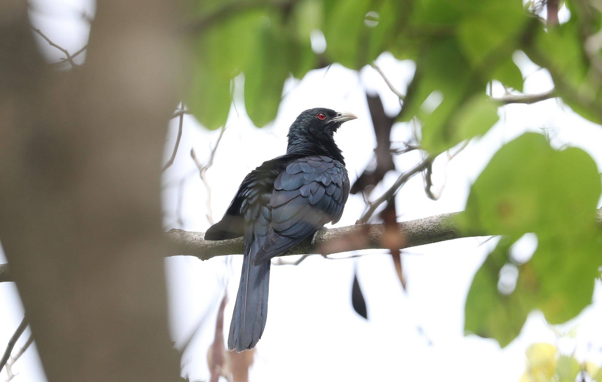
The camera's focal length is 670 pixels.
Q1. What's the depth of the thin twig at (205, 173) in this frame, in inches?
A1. Roughly 39.2 inches from the viewpoint.

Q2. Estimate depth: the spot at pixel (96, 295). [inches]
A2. That's 17.0 inches.

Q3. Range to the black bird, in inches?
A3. About 41.7 inches from the camera.

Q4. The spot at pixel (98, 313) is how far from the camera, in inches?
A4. 16.9 inches or so.

